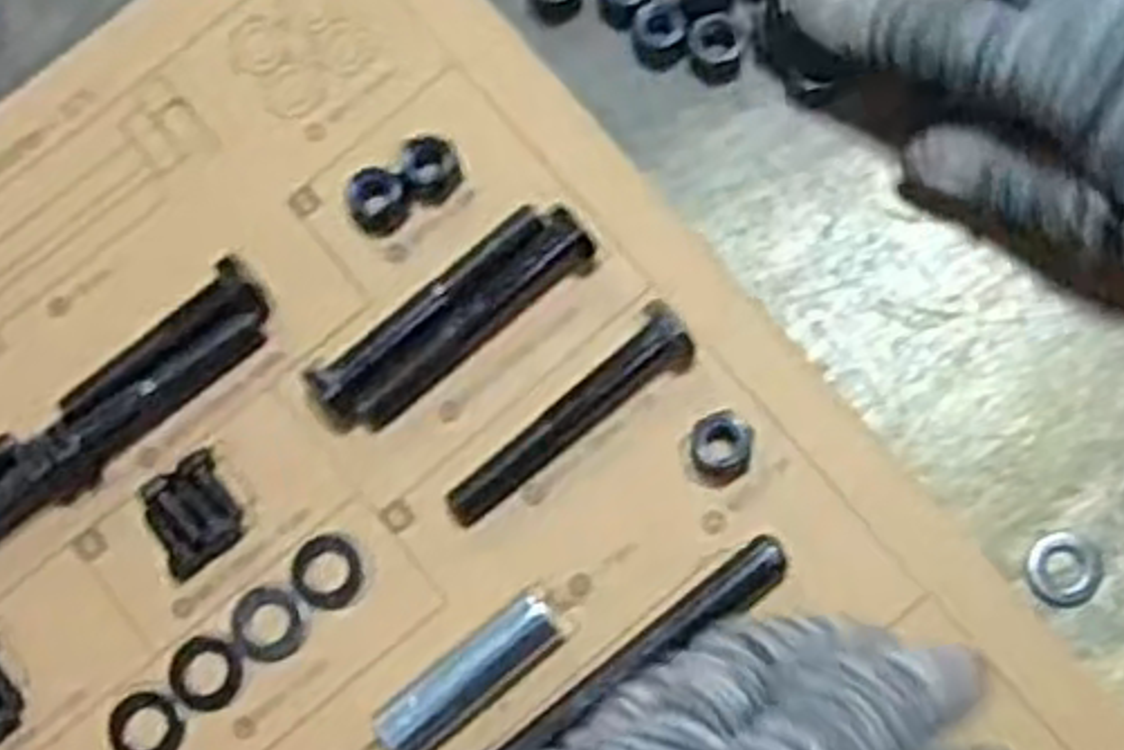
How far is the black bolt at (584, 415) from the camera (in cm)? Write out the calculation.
Edge pixels: (463, 527), (683, 324)
Actual size ≈ 7.7 cm
Size in the image = √((683 − 463)² + (527 − 324)²) = 299 px
Focal length ≈ 1390 px
Distance = focal length × actual size ÷ size in the image = 1390 × 7.7 ÷ 299 = 35.8 cm
